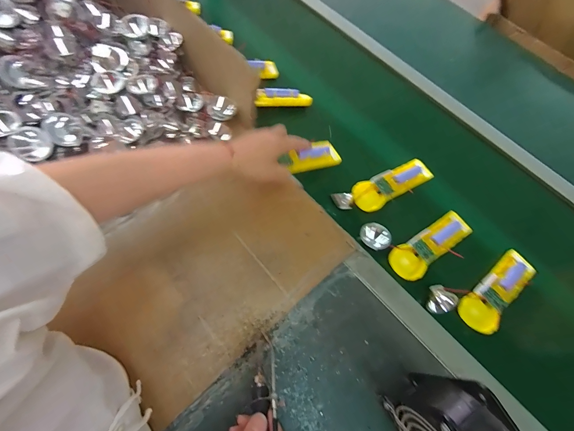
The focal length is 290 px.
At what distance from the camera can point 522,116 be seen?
2.179 feet

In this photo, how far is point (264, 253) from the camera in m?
0.42

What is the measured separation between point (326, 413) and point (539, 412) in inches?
11.61

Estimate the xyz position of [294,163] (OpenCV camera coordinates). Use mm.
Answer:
(11, -80, 447)

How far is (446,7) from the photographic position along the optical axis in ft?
2.35

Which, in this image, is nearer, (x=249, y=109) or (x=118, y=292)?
(x=118, y=292)

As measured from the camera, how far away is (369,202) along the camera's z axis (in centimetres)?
47.1

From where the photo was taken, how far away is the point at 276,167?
1.317ft

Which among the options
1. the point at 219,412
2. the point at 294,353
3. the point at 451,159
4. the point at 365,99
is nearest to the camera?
the point at 219,412

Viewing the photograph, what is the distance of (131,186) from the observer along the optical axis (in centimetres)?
29.6

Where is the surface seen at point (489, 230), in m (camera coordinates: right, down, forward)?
(0.346, 0.026, 0.490)

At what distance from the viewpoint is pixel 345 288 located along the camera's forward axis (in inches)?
16.81

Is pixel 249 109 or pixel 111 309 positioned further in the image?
pixel 249 109

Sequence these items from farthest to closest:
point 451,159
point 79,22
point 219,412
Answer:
1. point 451,159
2. point 79,22
3. point 219,412

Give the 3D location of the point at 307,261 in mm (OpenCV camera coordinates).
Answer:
(30, 68, 421)

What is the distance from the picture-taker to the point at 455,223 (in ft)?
1.53

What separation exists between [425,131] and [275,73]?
0.34m

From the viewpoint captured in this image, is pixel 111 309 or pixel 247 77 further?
pixel 247 77

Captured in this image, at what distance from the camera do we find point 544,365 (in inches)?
16.93

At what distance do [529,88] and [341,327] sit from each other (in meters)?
0.73

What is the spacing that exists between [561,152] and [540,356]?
44.1 cm

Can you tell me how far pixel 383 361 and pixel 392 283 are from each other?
110 mm

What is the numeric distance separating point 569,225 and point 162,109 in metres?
0.69
